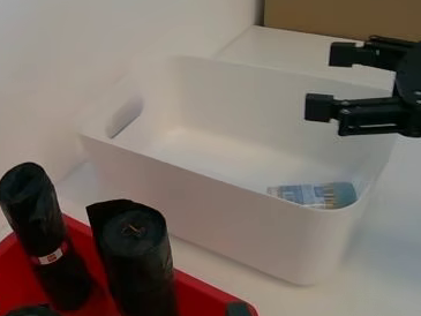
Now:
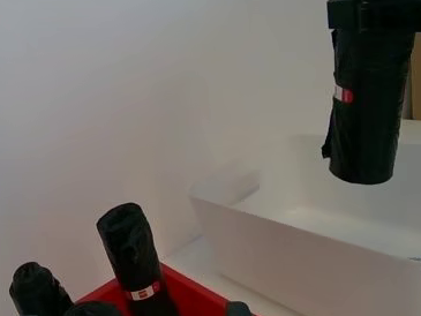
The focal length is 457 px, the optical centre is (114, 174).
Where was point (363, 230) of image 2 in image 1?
[237, 149]
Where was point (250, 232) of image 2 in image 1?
[149, 174]
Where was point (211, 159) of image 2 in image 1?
[91, 82]
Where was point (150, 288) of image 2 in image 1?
[59, 251]
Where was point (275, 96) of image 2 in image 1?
[150, 8]
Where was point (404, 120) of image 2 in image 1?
[255, 27]
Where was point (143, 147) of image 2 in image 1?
[20, 77]
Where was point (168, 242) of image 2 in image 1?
[52, 174]
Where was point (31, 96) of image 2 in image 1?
out of view
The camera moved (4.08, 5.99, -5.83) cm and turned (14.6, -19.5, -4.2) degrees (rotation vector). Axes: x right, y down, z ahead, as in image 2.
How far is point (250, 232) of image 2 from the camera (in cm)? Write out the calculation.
In image 1: (149, 174)
Lens distortion: small
With the camera's turn undone = (149, 174) rotated by (-14.6, 19.5, 4.2) degrees = (317, 309)
Parallax in y = 309 - 232 = 77 px
Pixels from centre = 309 - 174 = 135 px
Depth = (focal length * move down - pixels from centre * move ahead) / parallax = (457 * 5.99 - 135 * (-5.83)) / 77 = (2737.43 - (-787.05)) / 77 = 3524.48 / 77 = 45.8 cm
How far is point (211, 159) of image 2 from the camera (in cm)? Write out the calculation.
In image 1: (91, 82)
Lens distortion: small
With the camera's turn undone = (91, 82) rotated by (-14.6, 19.5, 4.2) degrees = (253, 204)
Parallax in y = 204 - 159 = 45 px
Pixels from centre = 204 - 174 = 30 px
Depth = (focal length * move down - pixels from centre * move ahead) / parallax = (457 * 5.99 - 30 * (-5.83)) / 45 = (2737.43 - (-174.9)) / 45 = 2912.33 / 45 = 64.7 cm
